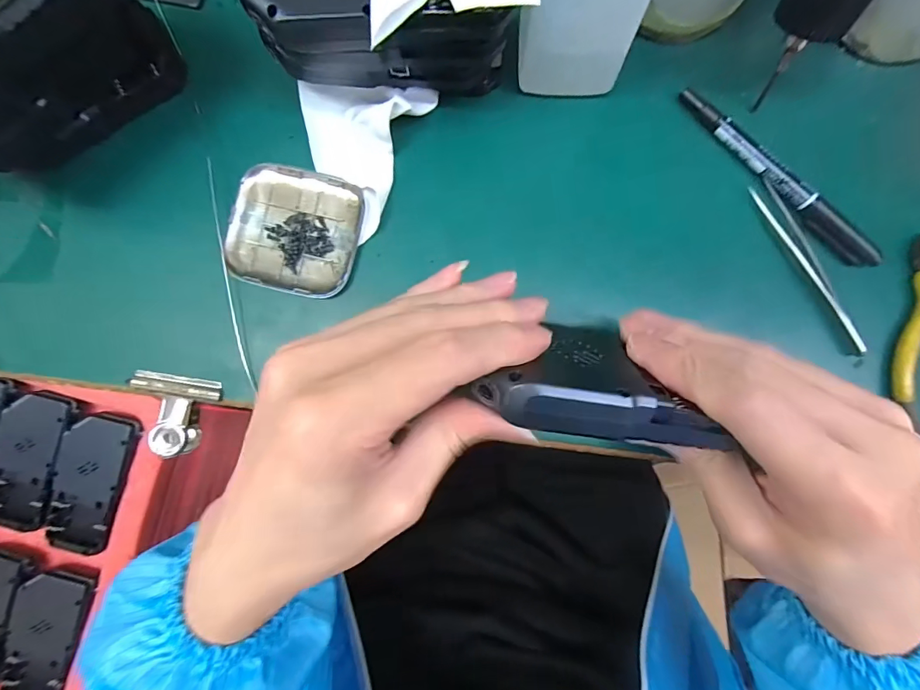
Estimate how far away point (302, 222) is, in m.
0.240
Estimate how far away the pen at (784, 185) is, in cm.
23.8
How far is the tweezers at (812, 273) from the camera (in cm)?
23.6
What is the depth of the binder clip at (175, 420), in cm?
24.6
